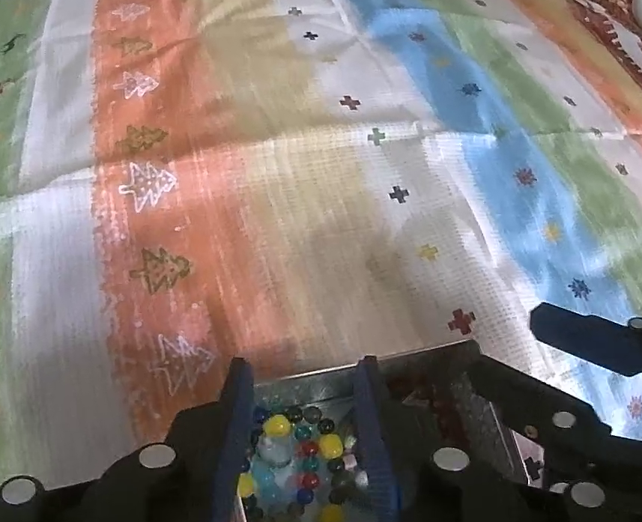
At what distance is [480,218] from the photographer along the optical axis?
0.363m

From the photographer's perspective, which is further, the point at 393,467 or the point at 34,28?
the point at 34,28

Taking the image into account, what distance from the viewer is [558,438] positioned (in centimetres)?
11.3

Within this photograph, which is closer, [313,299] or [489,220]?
[313,299]

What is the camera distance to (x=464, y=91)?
444mm

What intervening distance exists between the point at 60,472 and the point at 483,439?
23.8 centimetres

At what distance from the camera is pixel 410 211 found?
0.356m

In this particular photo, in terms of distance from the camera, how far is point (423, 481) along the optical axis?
7.5 centimetres

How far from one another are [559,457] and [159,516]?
10.5cm

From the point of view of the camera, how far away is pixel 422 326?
0.308m

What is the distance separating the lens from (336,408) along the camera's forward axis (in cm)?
25.3

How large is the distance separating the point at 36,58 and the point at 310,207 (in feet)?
1.077

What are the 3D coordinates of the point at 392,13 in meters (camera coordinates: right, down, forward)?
(0.093, -0.312, 0.516)

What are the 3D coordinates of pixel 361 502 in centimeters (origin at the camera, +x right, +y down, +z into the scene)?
(2.3, 13.4, 22.9)

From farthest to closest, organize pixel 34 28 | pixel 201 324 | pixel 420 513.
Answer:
1. pixel 34 28
2. pixel 201 324
3. pixel 420 513

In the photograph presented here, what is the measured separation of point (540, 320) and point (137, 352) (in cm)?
21.9

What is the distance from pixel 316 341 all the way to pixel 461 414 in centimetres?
10.1

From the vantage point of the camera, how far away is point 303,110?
1.273ft

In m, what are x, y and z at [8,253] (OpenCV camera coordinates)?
(-0.216, -0.005, 0.266)

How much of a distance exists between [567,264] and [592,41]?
1.854 ft

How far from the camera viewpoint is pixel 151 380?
249 mm

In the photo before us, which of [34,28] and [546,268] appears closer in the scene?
[546,268]

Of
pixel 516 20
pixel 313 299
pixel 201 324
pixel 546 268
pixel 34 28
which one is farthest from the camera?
pixel 516 20
